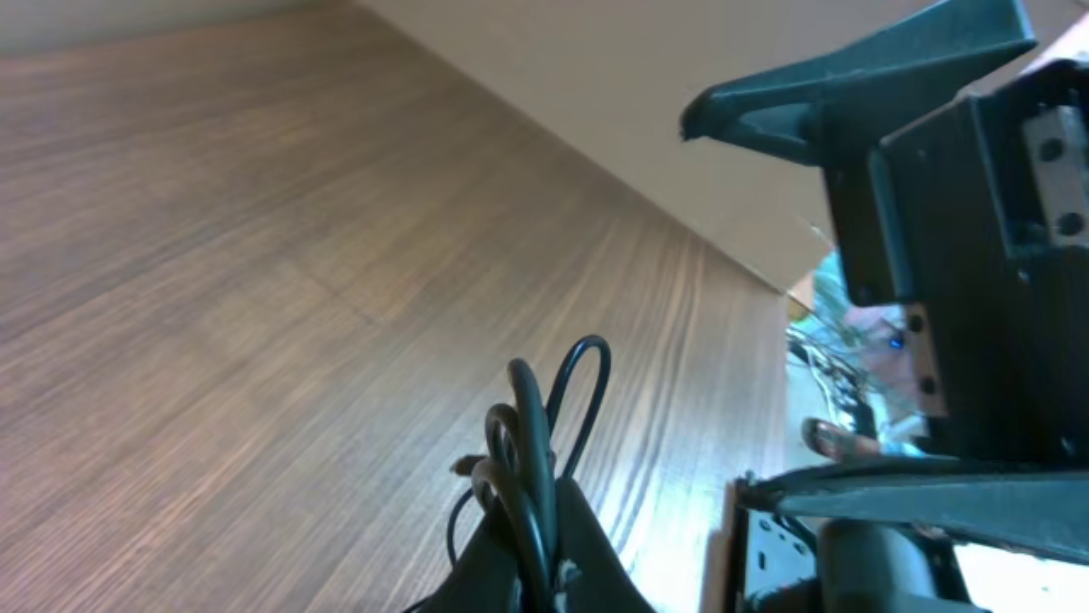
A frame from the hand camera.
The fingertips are 0.277 m off the table.
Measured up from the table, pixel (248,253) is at 0.000 m.
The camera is 0.360 m above the table.
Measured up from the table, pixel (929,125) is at 0.340 m.
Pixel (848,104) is 0.333 m above the table.
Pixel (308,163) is 0.000 m above the table.
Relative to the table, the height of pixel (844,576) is 0.129 m.
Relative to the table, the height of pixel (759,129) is 0.318 m.
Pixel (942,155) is 0.336 m above the table.
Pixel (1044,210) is 0.342 m above the table.
